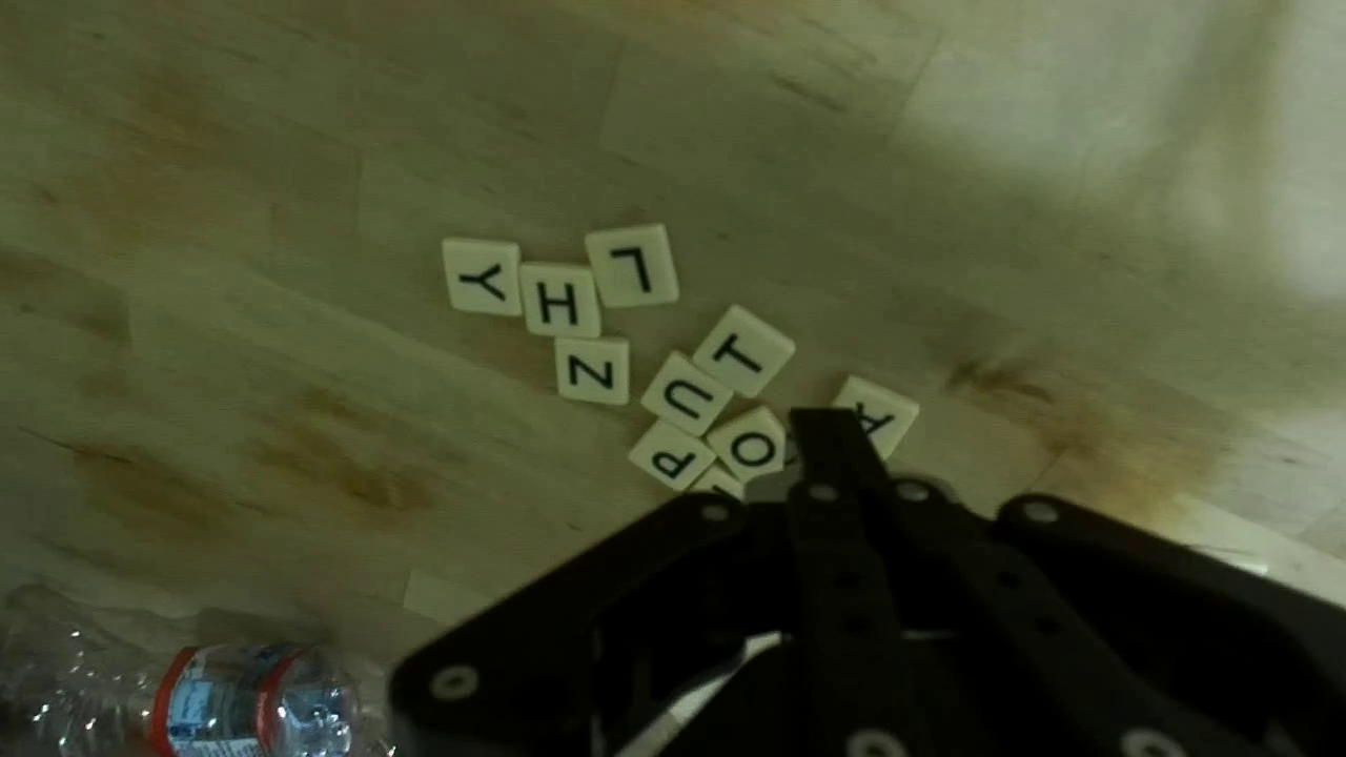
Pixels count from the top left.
Query: Trimming a strip off just one side edge, which side, left or right, would you crop to cut out the plastic bottle located at 100,697 but keep the tile located at 745,350?
Result: left
Query: Would it be a mistake to describe the tile located at 745,350 as being to the left of the plastic bottle located at 100,697 in this photo?
Result: yes
Query: To touch the plastic bottle located at 100,697, would the camera have to travel farther than the tile located at 745,350 is from it?
Result: yes
